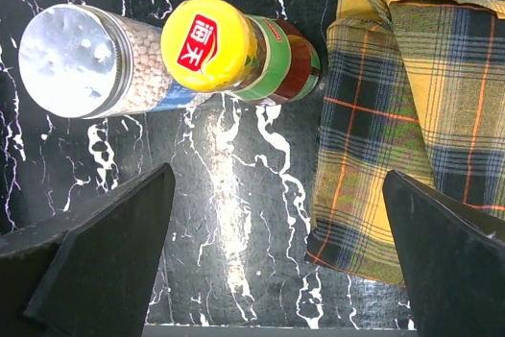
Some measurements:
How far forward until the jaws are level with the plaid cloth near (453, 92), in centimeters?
Roughly 9.6 cm.
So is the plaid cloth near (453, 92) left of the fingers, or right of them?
Hmm, right.
